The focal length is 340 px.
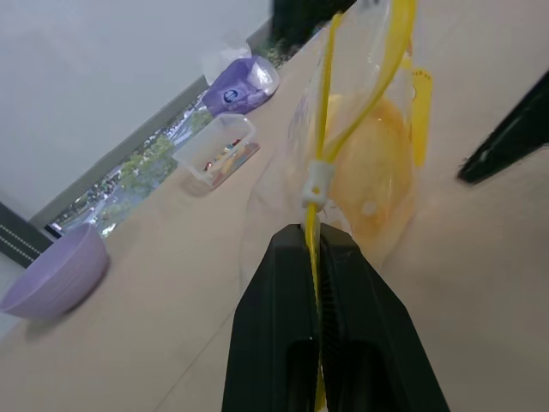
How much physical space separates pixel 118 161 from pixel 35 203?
167mm

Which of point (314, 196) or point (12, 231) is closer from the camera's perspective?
point (314, 196)

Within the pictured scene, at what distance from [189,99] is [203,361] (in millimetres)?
632

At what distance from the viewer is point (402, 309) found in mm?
65

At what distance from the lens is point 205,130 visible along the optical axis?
1.692 ft

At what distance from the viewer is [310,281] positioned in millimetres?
67

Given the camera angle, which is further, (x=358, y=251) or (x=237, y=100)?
(x=237, y=100)

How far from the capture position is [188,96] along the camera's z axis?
28.27 inches

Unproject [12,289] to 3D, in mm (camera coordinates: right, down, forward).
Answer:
(-296, 94, 374)

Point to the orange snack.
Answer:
[374,184]

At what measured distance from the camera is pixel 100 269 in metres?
0.387

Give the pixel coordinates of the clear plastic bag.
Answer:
[343,145]

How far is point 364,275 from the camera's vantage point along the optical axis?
70 mm

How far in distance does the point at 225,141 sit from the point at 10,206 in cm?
42.6

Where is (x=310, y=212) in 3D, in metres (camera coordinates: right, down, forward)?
(0.009, 0.001, 0.083)

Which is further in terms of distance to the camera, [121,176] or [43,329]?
[121,176]

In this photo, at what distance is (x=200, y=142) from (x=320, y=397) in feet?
1.559

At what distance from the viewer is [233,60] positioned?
55.9 centimetres

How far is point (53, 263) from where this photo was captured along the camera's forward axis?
0.409 meters
